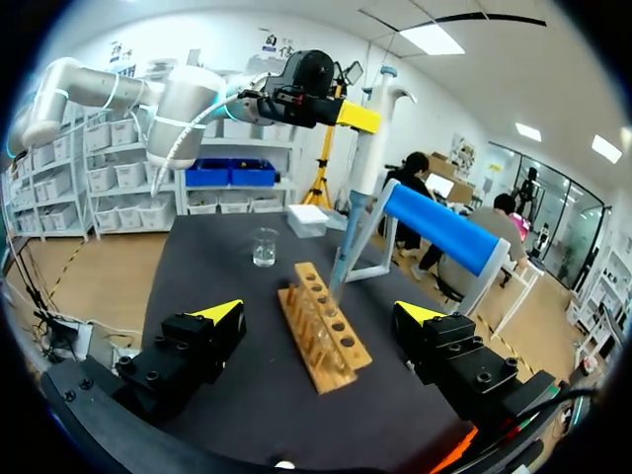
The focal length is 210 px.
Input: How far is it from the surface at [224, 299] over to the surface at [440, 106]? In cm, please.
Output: 423.5
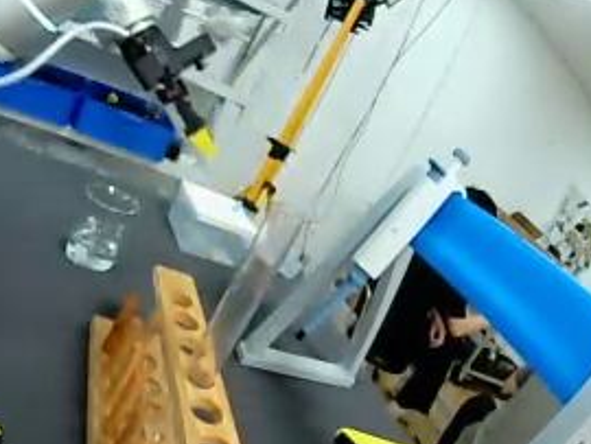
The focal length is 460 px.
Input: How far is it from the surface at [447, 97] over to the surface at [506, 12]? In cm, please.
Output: 87.9
